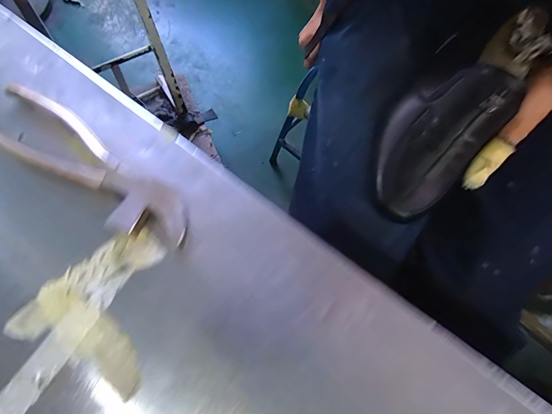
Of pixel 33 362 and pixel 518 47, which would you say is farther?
pixel 518 47

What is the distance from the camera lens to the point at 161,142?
0.243m

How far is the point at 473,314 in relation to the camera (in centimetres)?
39.4

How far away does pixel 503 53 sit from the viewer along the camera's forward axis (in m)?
0.329

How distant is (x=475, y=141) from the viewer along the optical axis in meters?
0.351

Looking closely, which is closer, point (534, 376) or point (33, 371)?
point (33, 371)

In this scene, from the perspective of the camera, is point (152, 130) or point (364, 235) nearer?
point (152, 130)

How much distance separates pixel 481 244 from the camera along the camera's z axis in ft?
1.325

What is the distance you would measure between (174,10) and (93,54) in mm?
391

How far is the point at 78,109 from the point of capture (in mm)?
252

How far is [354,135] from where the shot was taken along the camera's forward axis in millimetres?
405

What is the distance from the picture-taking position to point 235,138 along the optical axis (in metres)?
1.051

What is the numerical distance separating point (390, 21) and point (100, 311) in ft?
1.386

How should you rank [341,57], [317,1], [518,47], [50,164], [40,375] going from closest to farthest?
[40,375]
[50,164]
[518,47]
[341,57]
[317,1]

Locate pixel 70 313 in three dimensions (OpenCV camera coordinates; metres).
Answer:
(-0.123, 0.063, 0.193)

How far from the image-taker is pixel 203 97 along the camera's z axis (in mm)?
1111

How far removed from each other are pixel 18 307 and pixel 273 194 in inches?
32.48

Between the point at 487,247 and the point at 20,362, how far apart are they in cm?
44.0

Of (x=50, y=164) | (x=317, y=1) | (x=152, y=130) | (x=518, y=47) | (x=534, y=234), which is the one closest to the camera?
(x=50, y=164)

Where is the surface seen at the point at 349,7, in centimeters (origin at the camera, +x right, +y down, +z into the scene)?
(9.7, -26.6, 42.6)

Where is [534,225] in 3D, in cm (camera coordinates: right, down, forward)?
(27.9, 1.7, 39.1)

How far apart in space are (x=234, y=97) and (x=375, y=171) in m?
0.866

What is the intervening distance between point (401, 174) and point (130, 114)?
27.7 centimetres
